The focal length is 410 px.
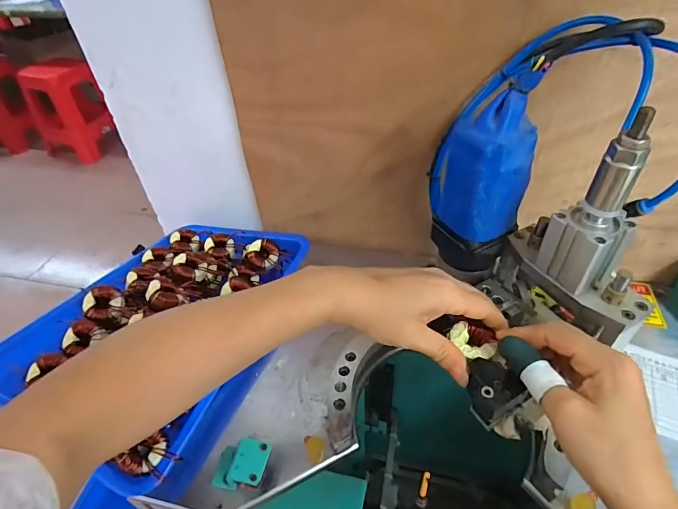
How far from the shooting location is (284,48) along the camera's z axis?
43.9cm

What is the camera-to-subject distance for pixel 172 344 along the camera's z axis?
275mm

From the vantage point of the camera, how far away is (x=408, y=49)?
39.6 cm

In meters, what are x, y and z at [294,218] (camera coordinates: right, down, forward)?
(-0.065, -0.054, 0.611)

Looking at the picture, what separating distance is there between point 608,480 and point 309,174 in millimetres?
436

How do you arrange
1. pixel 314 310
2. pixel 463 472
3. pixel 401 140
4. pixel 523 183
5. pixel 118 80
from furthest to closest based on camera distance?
1. pixel 463 472
2. pixel 118 80
3. pixel 401 140
4. pixel 523 183
5. pixel 314 310

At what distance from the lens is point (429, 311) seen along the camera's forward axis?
0.304 meters

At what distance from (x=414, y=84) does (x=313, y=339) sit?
299 mm

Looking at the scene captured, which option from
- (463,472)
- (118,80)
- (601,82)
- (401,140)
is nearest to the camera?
(601,82)

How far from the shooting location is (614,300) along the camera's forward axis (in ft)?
1.023

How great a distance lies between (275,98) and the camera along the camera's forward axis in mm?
478

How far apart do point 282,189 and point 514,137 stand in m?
0.330

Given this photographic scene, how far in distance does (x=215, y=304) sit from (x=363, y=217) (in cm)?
32.6

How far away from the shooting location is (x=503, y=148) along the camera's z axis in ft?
1.016

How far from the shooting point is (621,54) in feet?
1.183

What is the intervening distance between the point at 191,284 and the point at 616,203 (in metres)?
0.430

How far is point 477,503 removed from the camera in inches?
39.97

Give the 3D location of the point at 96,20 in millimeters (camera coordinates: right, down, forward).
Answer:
(-281, -272, 481)

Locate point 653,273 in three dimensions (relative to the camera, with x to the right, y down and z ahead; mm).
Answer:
(399, 23, 514)

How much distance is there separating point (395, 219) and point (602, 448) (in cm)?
37.2

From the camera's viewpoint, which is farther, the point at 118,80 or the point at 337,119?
the point at 118,80

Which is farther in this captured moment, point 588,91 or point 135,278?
point 135,278

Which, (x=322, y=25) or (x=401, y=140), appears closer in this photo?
(x=322, y=25)
